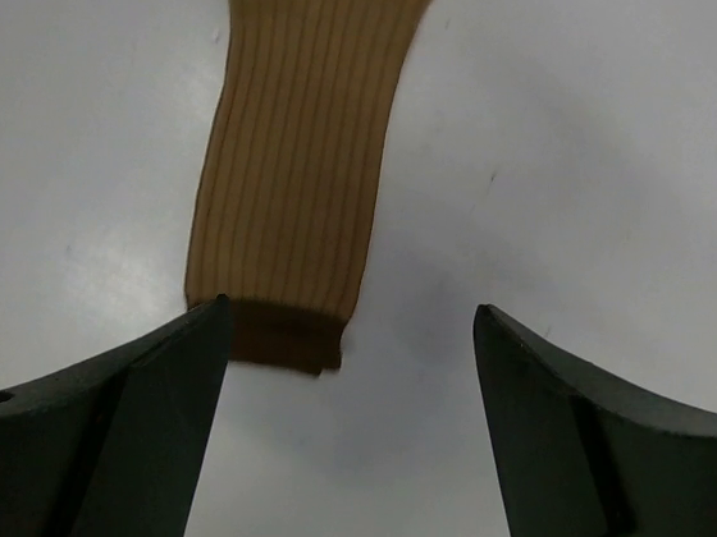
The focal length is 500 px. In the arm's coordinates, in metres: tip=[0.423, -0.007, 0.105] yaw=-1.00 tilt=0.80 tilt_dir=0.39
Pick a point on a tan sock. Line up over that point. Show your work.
Tan sock: at (327, 14)
Spot straight below the gripper: (327, 275)
Offset right in the picture ≈ -0.001 m
Offset up in the picture ≈ 0.113 m
Picture right, in the arm's axes = (cos(yaw), sin(yaw)) = (cos(-1.00), sin(-1.00)) = (0.540, -0.841)
Picture up, in the arm's axes = (-sin(yaw), cos(yaw)) = (0.841, 0.540)
Move = offset right × picture right + offset up × picture up = -0.001 × (0.540, -0.841) + 0.113 × (0.841, 0.540) = (0.094, 0.062) m
New position = tip + move = (0.423, -0.007) + (0.094, 0.062) = (0.517, 0.055) m
Length of the move = √(0.094² + 0.062²) = 0.113 m
Lined up before the move (within 0.02 m)? 0.113 ≥ 0.02, so no
